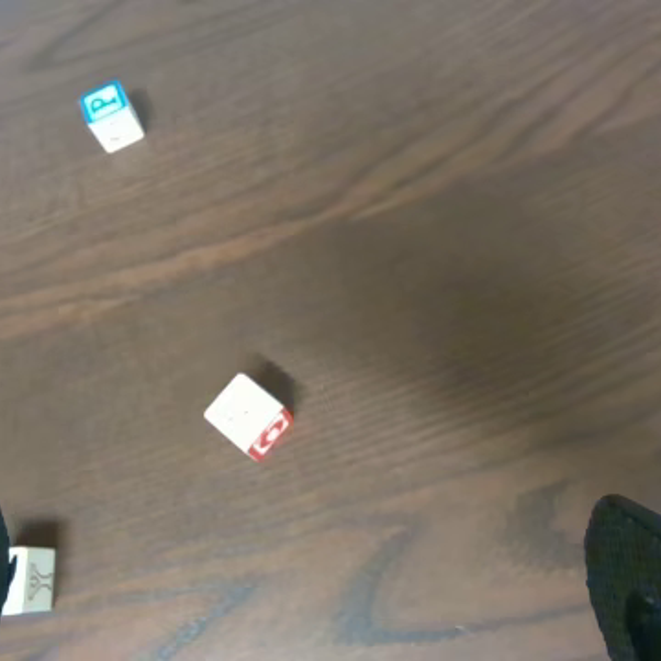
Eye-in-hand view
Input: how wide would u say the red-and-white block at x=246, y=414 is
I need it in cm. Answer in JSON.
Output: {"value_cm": 3.9}
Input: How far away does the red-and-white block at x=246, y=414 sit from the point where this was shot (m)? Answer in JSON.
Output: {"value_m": 0.300}
